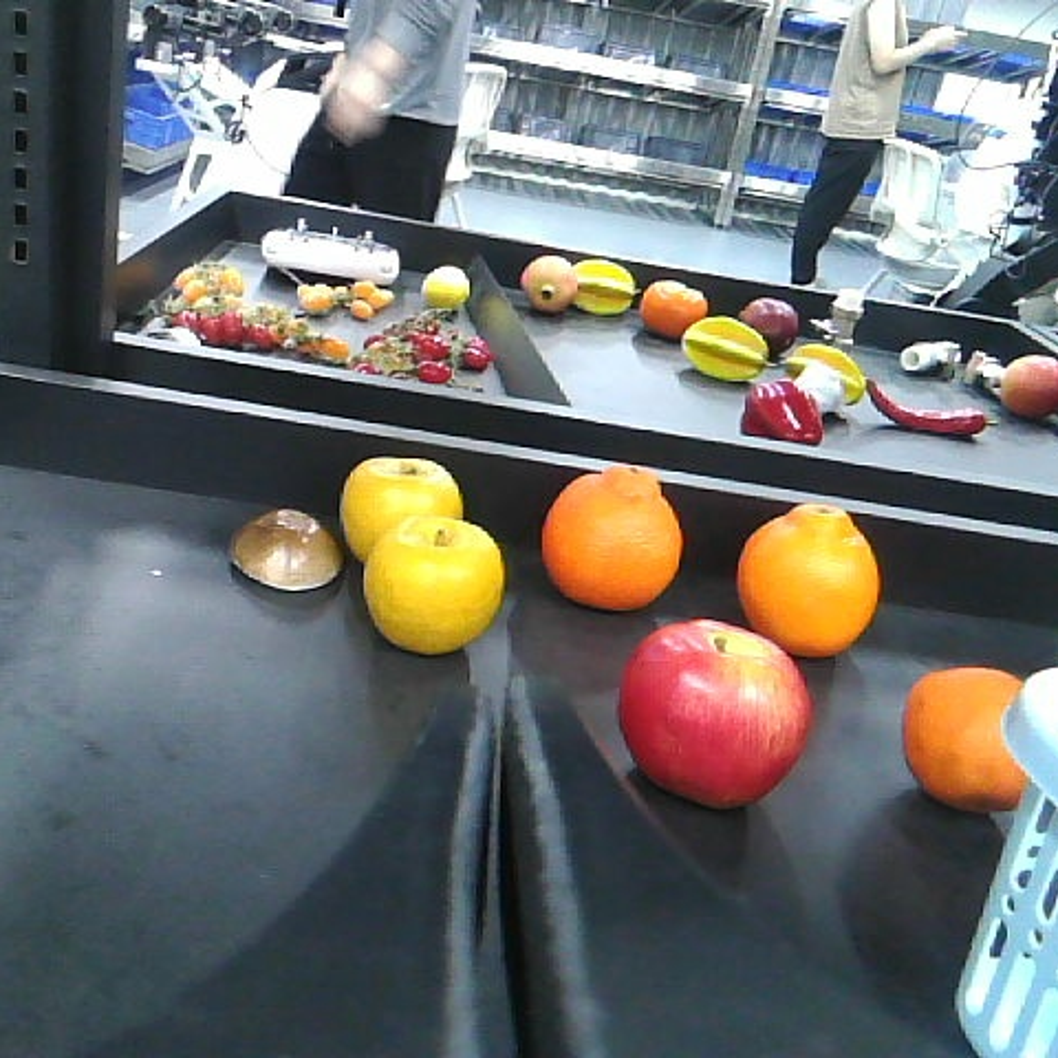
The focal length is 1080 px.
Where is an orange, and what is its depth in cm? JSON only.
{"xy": [812, 583], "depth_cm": 70.0}
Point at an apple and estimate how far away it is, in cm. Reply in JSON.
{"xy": [713, 699], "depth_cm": 53.1}
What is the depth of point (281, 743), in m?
0.554
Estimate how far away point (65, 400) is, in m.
0.770
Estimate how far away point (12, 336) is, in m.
0.810
